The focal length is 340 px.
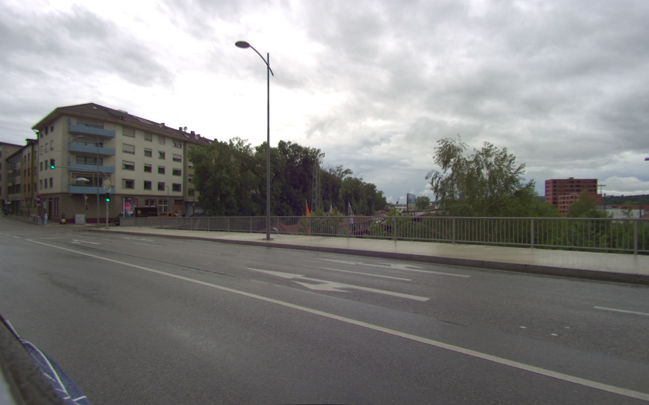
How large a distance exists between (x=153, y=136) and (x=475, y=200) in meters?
60.1

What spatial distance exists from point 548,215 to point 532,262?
9.97 meters

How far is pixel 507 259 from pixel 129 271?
39.3ft

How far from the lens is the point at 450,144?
19.9m

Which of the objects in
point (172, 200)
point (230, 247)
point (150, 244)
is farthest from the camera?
point (172, 200)

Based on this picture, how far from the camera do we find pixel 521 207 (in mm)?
17783

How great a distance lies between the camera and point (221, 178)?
4871cm

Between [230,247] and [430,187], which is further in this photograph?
[430,187]

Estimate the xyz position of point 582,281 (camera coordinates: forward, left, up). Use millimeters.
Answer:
(7508, -5848, -1738)

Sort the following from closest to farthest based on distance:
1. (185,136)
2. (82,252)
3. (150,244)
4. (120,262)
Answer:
(120,262) → (82,252) → (150,244) → (185,136)

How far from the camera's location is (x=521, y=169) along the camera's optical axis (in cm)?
1949

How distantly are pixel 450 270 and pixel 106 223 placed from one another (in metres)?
58.6

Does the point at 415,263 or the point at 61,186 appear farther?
the point at 61,186

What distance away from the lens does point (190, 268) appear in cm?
1125

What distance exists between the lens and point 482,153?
21912mm

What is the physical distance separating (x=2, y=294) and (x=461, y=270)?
38.3 ft

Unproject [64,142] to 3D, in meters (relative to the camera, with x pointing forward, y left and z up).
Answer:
(50.23, 38.05, 8.46)

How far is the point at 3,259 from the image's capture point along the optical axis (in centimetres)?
1675

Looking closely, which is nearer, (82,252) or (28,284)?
(28,284)

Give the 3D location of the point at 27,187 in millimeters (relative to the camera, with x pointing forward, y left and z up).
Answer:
(66548, 57546, 2742)

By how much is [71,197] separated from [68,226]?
4.49 m

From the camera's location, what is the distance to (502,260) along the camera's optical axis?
32.1 ft

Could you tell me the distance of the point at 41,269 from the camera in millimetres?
12393
